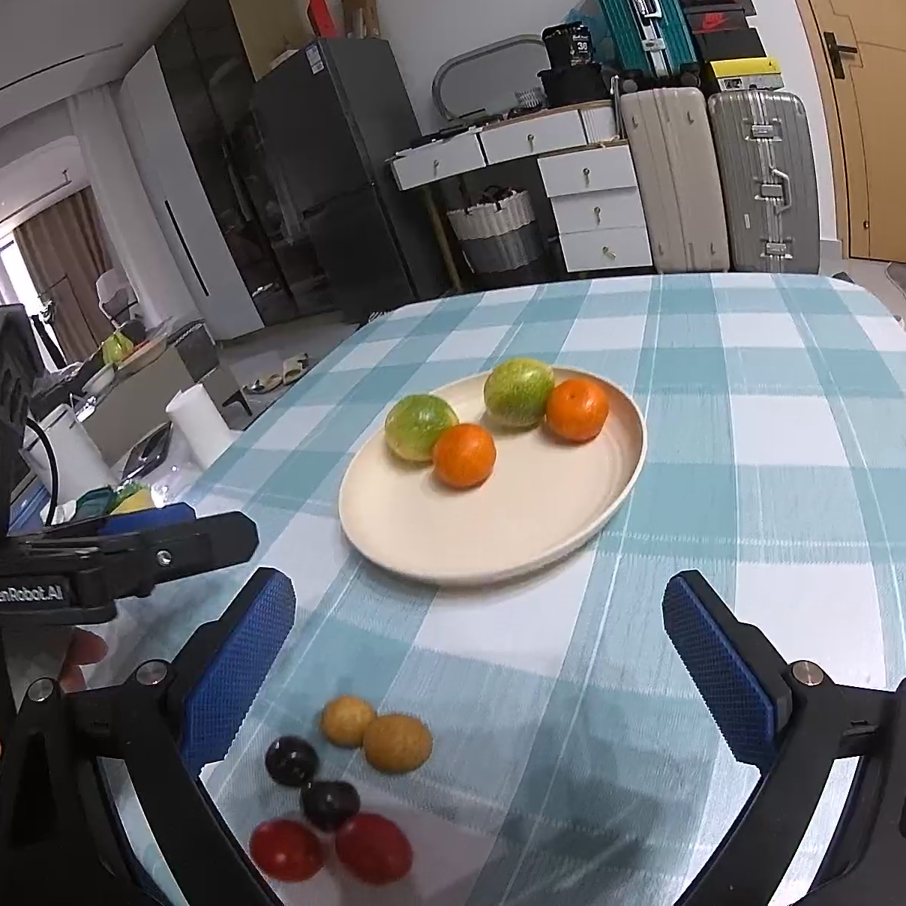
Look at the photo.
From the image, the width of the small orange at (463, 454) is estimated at 3.9 centimeters.
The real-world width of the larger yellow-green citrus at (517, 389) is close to 4.3 centimeters.
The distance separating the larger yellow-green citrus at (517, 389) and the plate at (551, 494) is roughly 7.5 centimeters.
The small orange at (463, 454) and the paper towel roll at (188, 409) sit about 53.0 centimeters from each other.
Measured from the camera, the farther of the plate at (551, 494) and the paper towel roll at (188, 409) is the paper towel roll.
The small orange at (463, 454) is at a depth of 27.9 centimeters.
